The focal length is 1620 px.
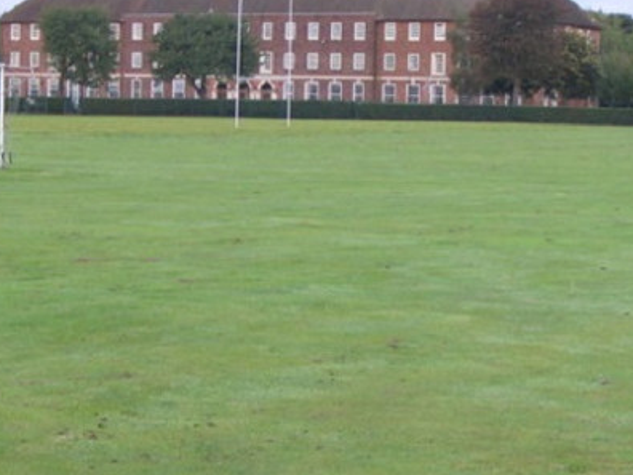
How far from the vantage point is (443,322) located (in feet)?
51.4

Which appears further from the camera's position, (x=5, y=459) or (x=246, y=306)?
(x=246, y=306)

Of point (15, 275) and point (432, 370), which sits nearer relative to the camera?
point (432, 370)

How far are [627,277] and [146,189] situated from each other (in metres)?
17.5

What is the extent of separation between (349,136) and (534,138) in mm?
8918

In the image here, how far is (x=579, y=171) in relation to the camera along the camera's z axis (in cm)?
4445

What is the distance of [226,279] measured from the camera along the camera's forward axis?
18.7 meters

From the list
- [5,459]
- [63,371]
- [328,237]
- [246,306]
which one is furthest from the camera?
[328,237]

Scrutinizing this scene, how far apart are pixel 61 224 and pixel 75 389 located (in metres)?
14.2

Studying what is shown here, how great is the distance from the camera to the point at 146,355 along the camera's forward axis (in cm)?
1345

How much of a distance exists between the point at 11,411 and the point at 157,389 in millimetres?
1263

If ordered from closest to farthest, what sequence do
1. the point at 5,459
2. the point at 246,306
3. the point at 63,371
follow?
1. the point at 5,459
2. the point at 63,371
3. the point at 246,306

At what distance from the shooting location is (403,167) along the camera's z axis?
46.4 meters

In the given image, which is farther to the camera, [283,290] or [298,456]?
[283,290]

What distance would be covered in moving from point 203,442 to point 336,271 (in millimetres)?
9431

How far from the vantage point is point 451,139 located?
74524 millimetres

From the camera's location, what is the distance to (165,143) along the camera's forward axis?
66.8 metres

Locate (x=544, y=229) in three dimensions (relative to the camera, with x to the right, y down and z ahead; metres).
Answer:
(3.56, -0.13, 25.57)

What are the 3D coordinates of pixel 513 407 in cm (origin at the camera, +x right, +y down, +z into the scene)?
(141, 121, 1170)

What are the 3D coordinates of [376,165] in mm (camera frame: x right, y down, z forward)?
(1741, -2093, 47345)

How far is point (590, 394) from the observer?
1229cm

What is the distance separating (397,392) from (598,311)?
5060mm

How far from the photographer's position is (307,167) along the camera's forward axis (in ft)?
153
